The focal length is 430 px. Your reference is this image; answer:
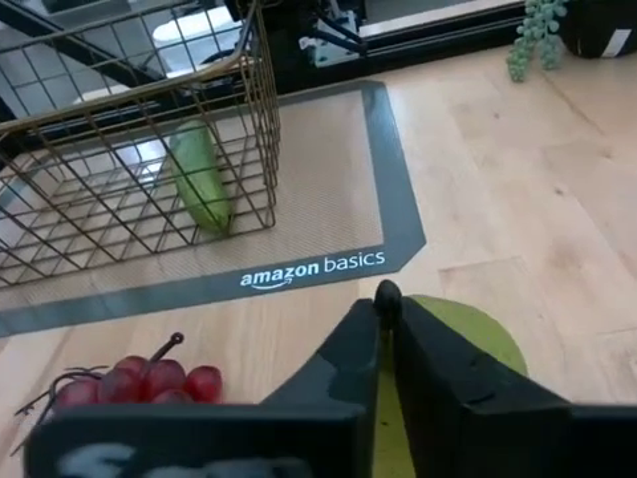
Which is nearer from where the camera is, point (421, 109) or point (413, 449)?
point (413, 449)

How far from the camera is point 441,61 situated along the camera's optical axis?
45.7 cm

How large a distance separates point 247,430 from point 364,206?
272mm

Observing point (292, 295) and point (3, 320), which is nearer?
point (292, 295)

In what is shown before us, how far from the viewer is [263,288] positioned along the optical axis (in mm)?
265

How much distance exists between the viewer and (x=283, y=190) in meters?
0.343

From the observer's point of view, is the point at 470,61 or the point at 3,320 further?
the point at 470,61

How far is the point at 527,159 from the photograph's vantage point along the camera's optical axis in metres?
0.295

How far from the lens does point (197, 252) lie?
0.309 m

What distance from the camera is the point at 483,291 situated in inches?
8.72

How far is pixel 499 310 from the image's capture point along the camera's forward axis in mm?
210

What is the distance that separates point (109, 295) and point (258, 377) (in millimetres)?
142

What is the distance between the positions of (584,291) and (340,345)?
0.598 ft

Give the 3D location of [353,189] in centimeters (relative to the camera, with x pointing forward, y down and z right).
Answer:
(32.0, -3.7, 2.7)

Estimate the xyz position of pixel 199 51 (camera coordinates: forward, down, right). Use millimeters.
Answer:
(540, -234, -147)

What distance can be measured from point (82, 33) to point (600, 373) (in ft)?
1.784

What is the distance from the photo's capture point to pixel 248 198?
31.6 cm
